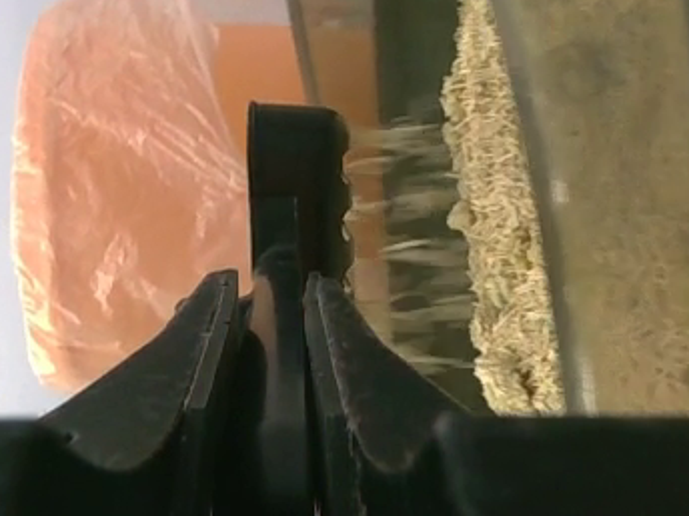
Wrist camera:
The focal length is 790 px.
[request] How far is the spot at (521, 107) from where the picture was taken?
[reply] 16.0 cm
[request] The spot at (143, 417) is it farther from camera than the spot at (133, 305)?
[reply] no
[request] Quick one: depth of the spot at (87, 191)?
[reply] 38.3 cm
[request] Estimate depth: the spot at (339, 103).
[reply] 37.4 cm
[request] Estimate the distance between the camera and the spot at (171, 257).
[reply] 39.7 cm
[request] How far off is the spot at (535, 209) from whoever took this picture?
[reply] 16.1 cm
